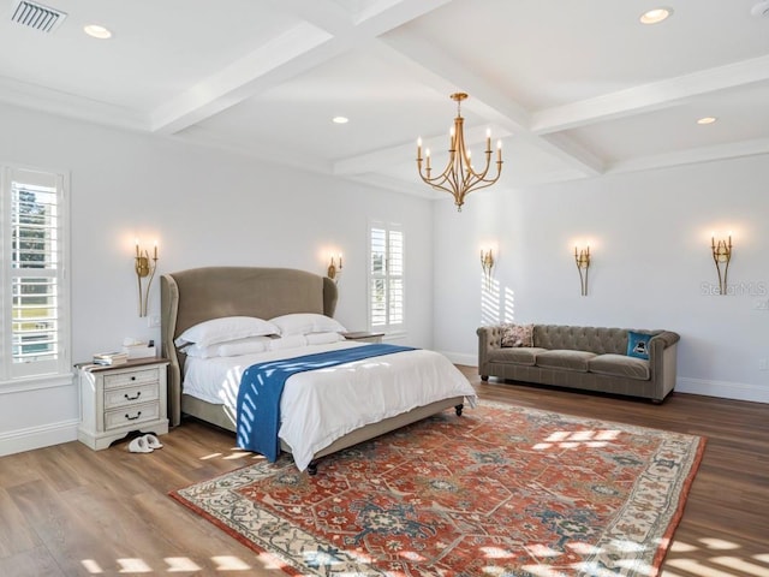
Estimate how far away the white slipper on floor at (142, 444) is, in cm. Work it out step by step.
Opposite edges: (127, 449), (153, 449)
Physical span ≈ 21.8 cm
Apparent span = 153 − 127 = 26 px
Focal length ≈ 480 px
Distance from the camera = focal length × physical span ÷ apparent span = 480 × 21.8 ÷ 26 = 402.5 cm
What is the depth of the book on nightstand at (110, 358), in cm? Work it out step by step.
Opposite edges: (93, 360), (128, 357)
Physical span ≈ 30.2 cm
Apparent span = √((128 − 93)² + (360 − 357)²) = 35 px
Distance from the camera = focal length × physical span ÷ apparent span = 480 × 30.2 ÷ 35 = 414.2 cm
